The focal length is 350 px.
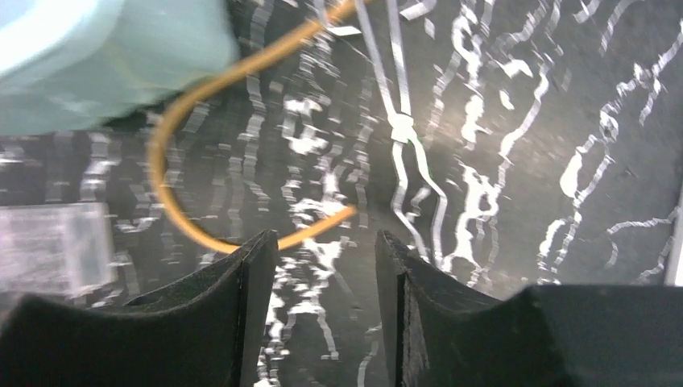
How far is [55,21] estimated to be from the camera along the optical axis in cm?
12.6

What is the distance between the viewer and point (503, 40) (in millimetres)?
221

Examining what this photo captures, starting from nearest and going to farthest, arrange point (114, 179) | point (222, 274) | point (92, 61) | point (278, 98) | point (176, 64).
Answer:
point (222, 274) → point (92, 61) → point (176, 64) → point (278, 98) → point (114, 179)

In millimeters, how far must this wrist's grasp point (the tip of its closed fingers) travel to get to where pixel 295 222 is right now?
125

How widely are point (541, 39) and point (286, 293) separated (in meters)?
0.253

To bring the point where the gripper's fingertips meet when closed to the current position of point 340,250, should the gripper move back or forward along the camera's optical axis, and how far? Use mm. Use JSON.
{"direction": "forward", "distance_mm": 116}

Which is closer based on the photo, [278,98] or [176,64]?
[176,64]

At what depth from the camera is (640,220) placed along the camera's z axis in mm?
215

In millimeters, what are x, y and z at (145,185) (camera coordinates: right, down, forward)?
(-170, -10, 301)

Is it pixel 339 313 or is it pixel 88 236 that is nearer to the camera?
pixel 339 313

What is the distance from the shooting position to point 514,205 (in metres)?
0.232

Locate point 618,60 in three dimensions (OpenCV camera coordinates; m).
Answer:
(0.166, -0.082, 0.207)

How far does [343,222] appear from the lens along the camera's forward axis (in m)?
0.261

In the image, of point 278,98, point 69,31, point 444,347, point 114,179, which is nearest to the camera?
point 444,347

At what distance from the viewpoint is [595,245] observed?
223 mm

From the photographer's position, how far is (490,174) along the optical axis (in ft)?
0.764

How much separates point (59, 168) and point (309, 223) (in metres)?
0.249

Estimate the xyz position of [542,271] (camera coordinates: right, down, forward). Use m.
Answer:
(0.134, 0.050, 0.233)

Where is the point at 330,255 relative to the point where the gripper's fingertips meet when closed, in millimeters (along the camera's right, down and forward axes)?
(-1, 27, 118)

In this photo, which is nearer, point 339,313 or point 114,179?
point 339,313

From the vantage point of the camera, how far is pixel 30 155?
1.076ft

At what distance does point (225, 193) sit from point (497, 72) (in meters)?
0.217

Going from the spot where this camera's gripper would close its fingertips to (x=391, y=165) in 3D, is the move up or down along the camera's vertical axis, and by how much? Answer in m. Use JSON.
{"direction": "up", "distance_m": 0.040}

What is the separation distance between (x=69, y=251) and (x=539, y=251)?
1.232 ft

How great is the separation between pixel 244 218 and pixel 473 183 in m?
0.176

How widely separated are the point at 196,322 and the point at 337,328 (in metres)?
0.224

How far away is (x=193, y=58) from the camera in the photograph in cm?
22.0
